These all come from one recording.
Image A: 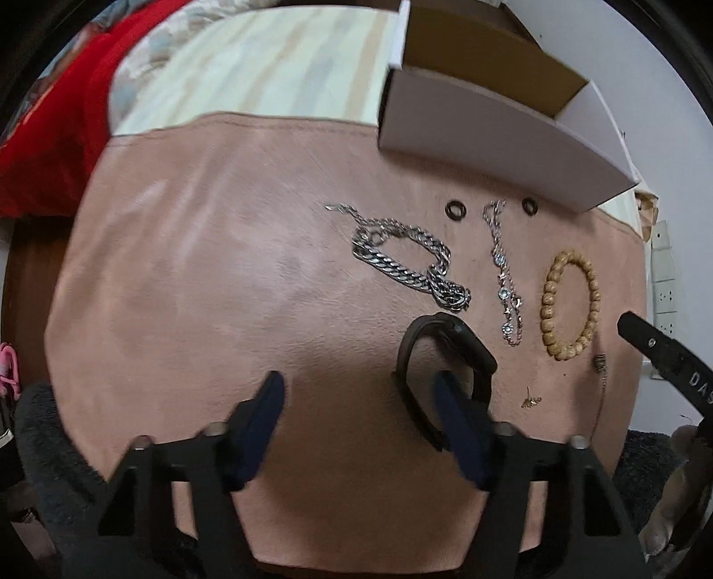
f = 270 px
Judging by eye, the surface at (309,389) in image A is 141 mm from the camera.
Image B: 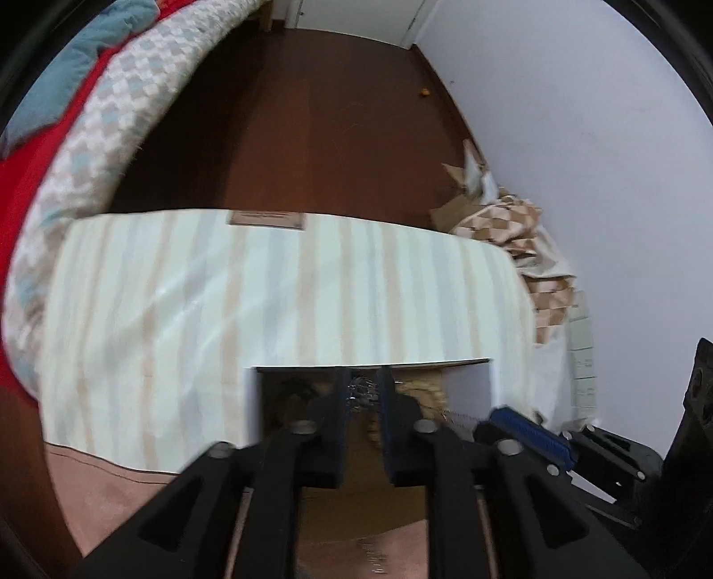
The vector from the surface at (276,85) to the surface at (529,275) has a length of 1231 mm.
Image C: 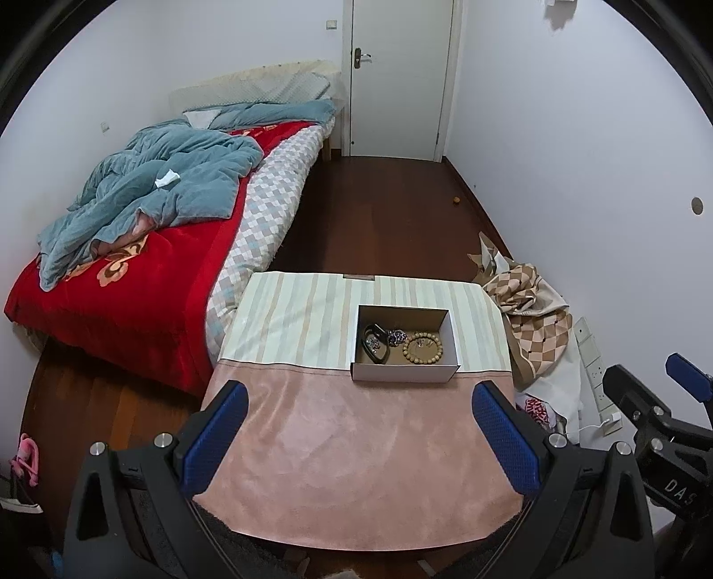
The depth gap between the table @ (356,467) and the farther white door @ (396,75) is 1260 mm.
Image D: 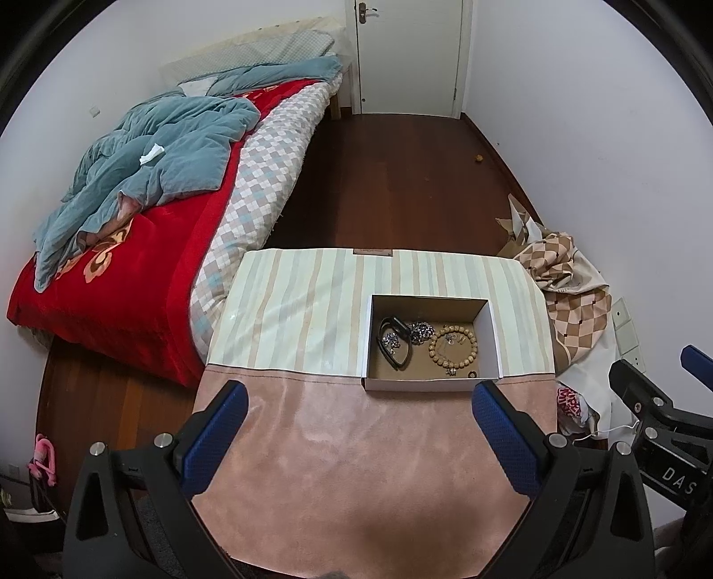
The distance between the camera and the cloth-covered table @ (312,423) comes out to 353 mm.
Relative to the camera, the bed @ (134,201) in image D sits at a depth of 543 mm.
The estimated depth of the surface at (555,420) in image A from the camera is 148 mm.
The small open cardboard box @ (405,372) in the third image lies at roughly 439 mm from the camera.
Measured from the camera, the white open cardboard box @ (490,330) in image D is 349 mm away.
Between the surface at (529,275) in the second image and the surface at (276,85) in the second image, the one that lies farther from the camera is the surface at (276,85) in the second image.
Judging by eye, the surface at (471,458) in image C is 381 mm from the camera.
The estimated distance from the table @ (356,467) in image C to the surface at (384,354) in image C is 209 mm.
